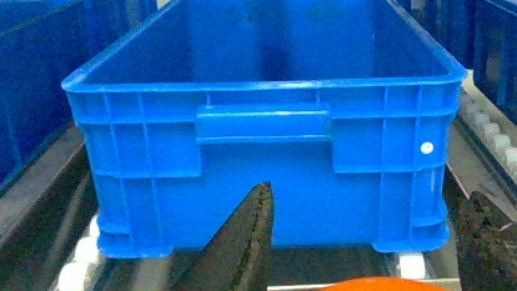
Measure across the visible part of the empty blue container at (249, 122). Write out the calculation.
True size ≈ 29.6 cm
Opposite edges: (78, 126), (452, 118)
Apparent size = √((452 − 78)² + (126 − 118)²) = 374 px
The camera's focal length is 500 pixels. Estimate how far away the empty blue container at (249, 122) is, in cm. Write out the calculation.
Depth = focal length × true size ÷ apparent size = 500 × 29.6 ÷ 374 = 39.6 cm
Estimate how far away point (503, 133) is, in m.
0.737
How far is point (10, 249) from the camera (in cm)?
45.2
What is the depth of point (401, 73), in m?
0.616
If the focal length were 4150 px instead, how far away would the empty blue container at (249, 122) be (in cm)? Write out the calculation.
Depth = focal length × true size ÷ apparent size = 4150 × 29.6 ÷ 374 = 328.4 cm
